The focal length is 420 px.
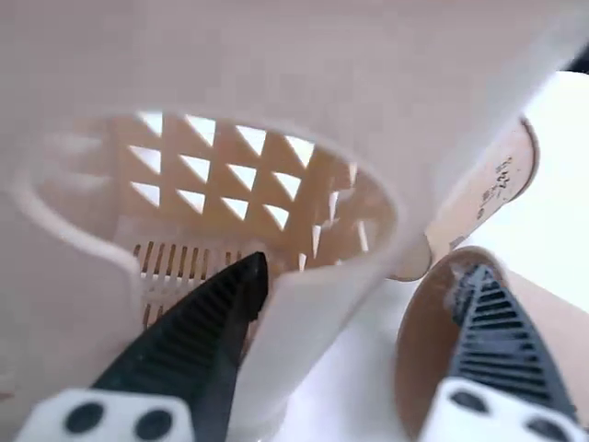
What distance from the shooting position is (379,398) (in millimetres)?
173

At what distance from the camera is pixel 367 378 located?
0.18 metres

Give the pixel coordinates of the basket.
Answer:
(313,313)

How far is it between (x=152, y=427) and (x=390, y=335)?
13.8cm

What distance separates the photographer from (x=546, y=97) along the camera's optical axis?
1.152ft

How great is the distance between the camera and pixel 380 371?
180 mm

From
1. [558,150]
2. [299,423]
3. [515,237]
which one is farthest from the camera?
[558,150]

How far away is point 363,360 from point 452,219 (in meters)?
0.07

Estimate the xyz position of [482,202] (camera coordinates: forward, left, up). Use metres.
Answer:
(0.171, -0.079, 0.005)

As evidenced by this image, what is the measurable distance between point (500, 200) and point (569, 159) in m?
0.17

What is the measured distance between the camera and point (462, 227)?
167 millimetres

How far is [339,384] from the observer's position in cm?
17.3

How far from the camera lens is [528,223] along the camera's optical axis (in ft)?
0.83

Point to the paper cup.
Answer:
(425, 343)

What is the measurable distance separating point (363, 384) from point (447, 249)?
6.6 centimetres

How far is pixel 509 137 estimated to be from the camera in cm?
17.9

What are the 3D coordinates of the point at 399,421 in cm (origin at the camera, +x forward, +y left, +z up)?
(16.8, -4.4, -8.2)

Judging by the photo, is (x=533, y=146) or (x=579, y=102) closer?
(x=533, y=146)

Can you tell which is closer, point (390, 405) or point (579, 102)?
point (390, 405)
